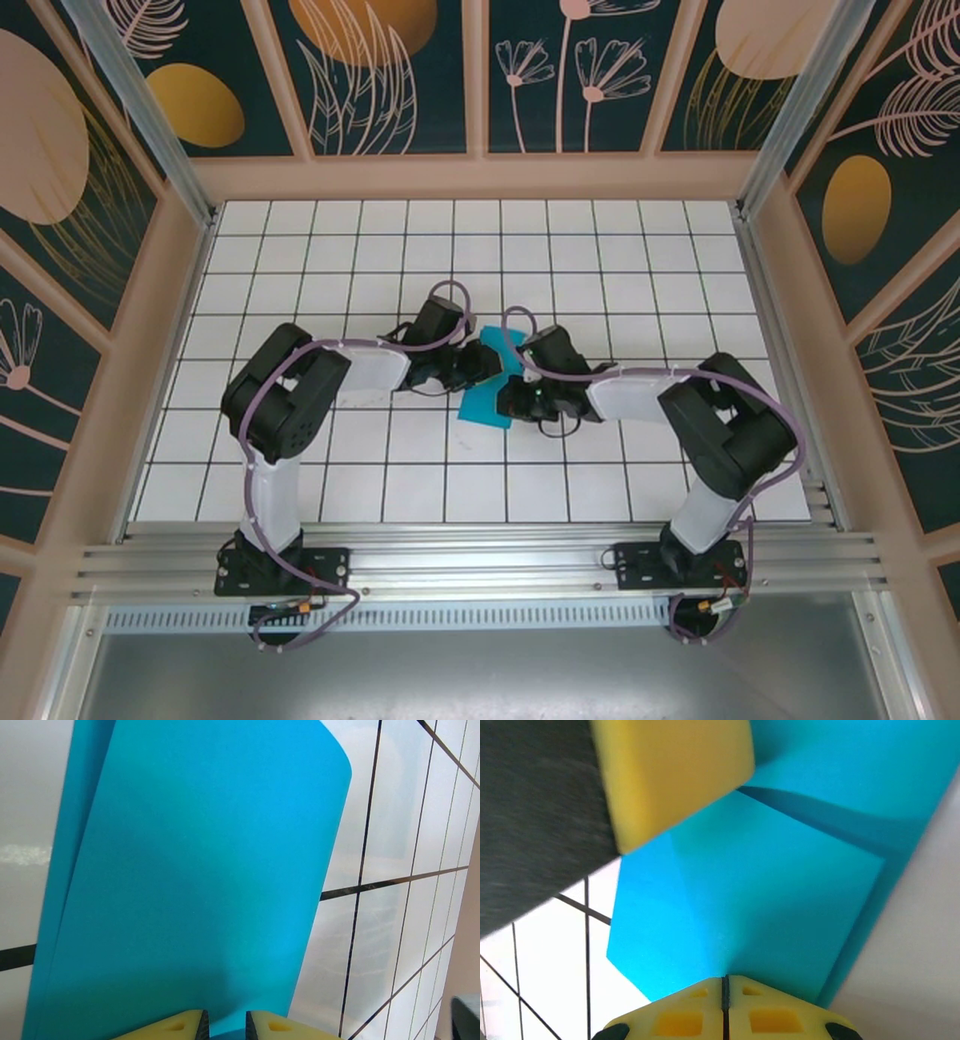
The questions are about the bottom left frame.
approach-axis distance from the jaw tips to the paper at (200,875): 1.2 cm
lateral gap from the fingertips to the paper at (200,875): Left by 0.8 cm
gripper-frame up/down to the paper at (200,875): Up by 4.2 cm
